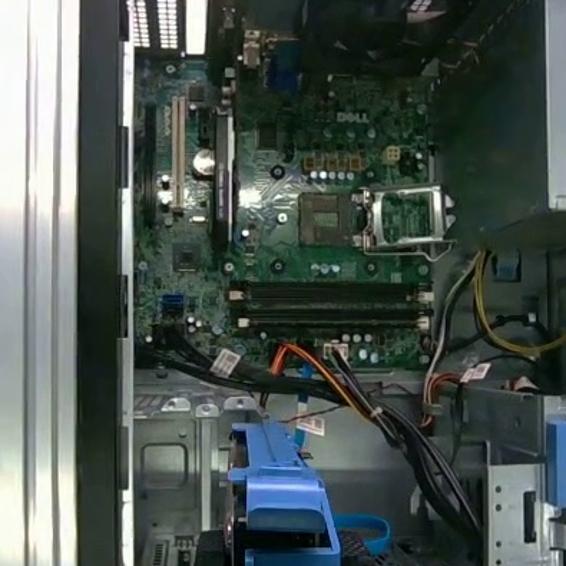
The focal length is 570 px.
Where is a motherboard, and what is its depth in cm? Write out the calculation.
Location: (285, 195)
Opposite edges: (280, 340), (288, 66)
Size in pixels = √((288 − 280)² + (340 − 66)²) = 274 px
Real size ≈ 21.2 cm
Distance = focal length × real size / size in pixels = 570 × 21.2 / 274 = 44.1 cm
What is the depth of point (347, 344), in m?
0.432
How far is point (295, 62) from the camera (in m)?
0.423
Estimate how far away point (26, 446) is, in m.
0.447
